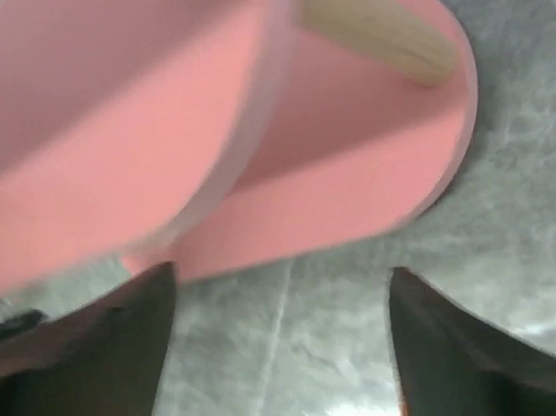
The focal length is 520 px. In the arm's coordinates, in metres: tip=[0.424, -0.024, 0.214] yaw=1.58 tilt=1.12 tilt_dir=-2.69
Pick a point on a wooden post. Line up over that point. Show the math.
Wooden post: at (365, 19)
Going straight down, the gripper lands at: (521, 264)
Offset right in the image ≈ -0.018 m
Offset up in the image ≈ 0.108 m
Image right, in the arm's axes = (cos(yaw), sin(yaw)) = (cos(1.58), sin(1.58)) = (-0.009, 1.000)
Image up, in the arm's axes = (-sin(yaw), cos(yaw)) = (-1.000, -0.009)
Move = offset right · image right + offset up · image up = -0.018 · (-0.009, 1.000) + 0.108 · (-1.000, -0.009) = (-0.108, -0.019) m
New position = tip + move = (0.424, -0.024) + (-0.108, -0.019) = (0.316, -0.043) m
Length of the move = √((-0.108)² + (-0.019)²) = 0.110 m
Lined up before the move (within 0.02 m)? 0.110 ≥ 0.02, so no
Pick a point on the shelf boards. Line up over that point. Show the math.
Shelf boards: at (196, 123)
Going straight down, the gripper lands at: (521, 264)
Offset right in the image ≈ -0.049 m
Offset up in the image ≈ 0.054 m
Image right, in the arm's axes = (cos(yaw), sin(yaw)) = (cos(1.58), sin(1.58)) = (-0.009, 1.000)
Image up, in the arm's axes = (-sin(yaw), cos(yaw)) = (-1.000, -0.009)
Move = offset right · image right + offset up · image up = -0.049 · (-0.009, 1.000) + 0.054 · (-1.000, -0.009) = (-0.054, -0.049) m
New position = tip + move = (0.424, -0.024) + (-0.054, -0.049) = (0.370, -0.073) m
Length of the move = √((-0.054)² + (-0.049)²) = 0.073 m
Lined up before the move (within 0.02 m)? 0.073 ≥ 0.02, so no
